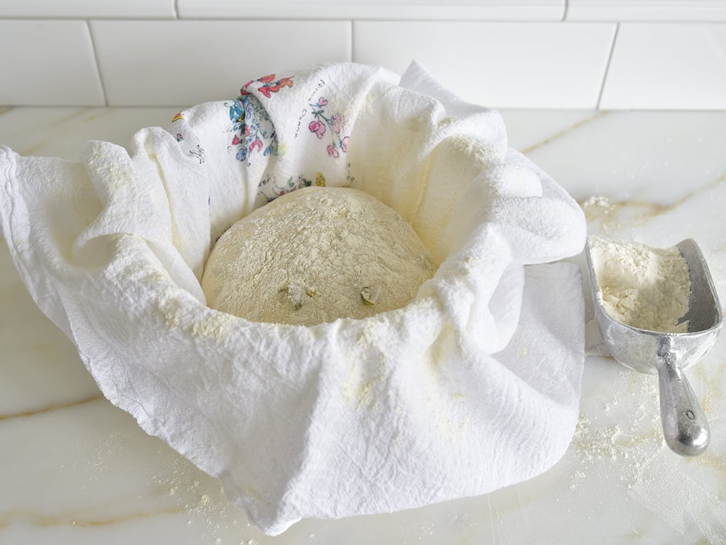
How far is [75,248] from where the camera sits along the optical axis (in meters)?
0.50

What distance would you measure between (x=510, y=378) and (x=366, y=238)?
0.19 metres

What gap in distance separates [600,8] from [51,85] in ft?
2.15

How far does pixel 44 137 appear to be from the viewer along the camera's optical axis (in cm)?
83

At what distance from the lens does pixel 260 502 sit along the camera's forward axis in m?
0.46

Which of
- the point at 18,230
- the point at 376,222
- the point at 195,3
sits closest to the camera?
the point at 18,230

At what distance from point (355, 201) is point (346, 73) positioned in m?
0.12

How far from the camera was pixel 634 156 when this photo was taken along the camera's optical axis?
0.83 m

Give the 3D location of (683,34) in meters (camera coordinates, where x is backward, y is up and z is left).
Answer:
(-0.83, 0.28, -0.38)

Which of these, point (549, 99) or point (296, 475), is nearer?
point (296, 475)

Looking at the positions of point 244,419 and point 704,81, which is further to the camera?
point 704,81

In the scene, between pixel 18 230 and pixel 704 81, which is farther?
pixel 704 81

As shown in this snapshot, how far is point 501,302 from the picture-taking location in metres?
0.54

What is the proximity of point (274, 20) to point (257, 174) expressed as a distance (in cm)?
24

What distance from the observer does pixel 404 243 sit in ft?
1.97

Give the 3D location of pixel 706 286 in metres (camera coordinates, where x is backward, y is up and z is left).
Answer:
(-0.59, -0.01, -0.29)

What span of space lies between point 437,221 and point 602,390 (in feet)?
0.65

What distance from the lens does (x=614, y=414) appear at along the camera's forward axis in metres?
0.56

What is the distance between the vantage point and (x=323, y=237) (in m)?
0.58

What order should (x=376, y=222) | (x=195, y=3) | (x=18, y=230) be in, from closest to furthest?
(x=18, y=230), (x=376, y=222), (x=195, y=3)

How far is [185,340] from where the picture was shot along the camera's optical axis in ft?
1.41

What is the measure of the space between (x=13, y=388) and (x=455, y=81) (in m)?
0.59

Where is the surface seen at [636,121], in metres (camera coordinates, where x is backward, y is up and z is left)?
(-0.88, 0.19, -0.34)
